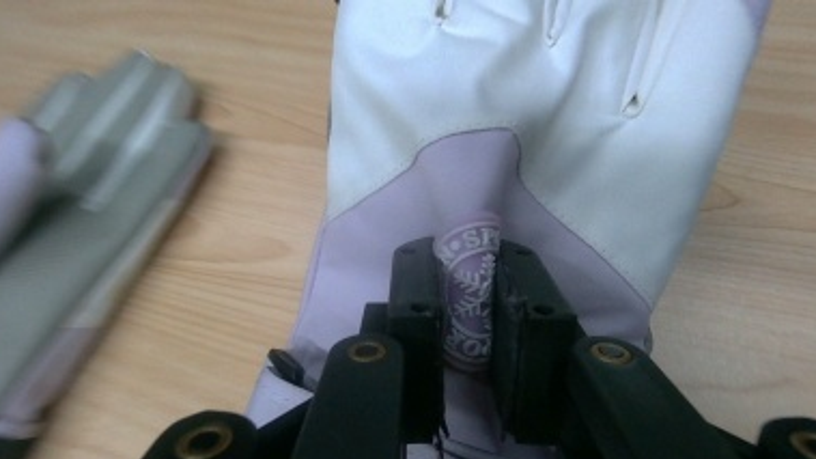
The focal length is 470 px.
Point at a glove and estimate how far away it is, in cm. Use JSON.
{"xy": [530, 119], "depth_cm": 9.6}
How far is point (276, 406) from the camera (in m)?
0.112
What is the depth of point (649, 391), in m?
0.062
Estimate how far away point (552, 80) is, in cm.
9.6
